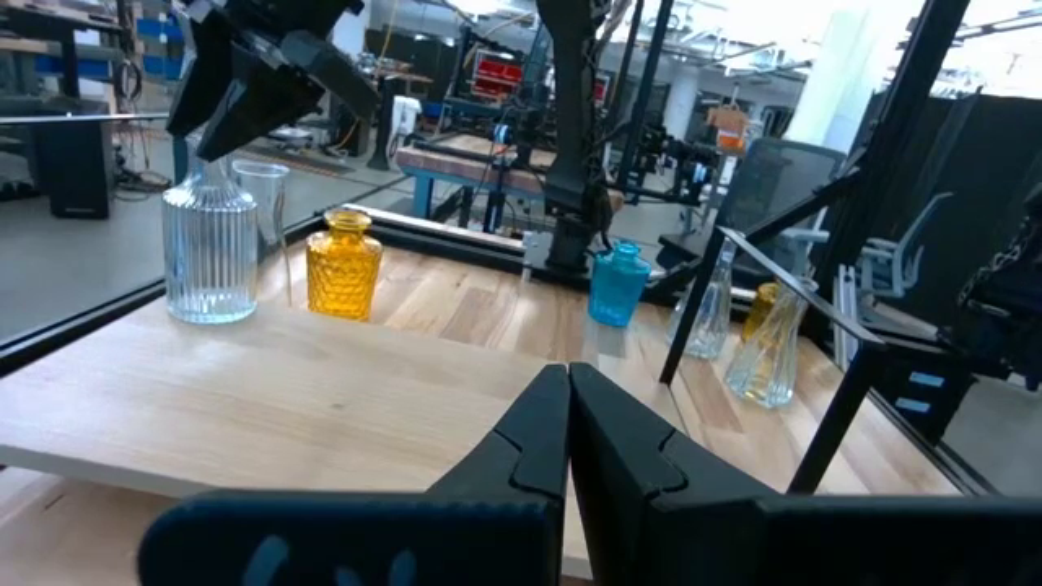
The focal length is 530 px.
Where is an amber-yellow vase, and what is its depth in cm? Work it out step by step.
Pixel: (345, 253)
Opposite edges: (307, 256), (377, 269)
Span in pixels = √((377 − 307)² + (269 − 256)²) = 71 px
True span ≈ 6.7 cm
Depth = focal length × true span / span in pixels = 530 × 6.7 / 71 = 50.0 cm
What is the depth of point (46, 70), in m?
3.240
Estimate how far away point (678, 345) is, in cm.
44.0
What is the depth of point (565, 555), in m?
0.251
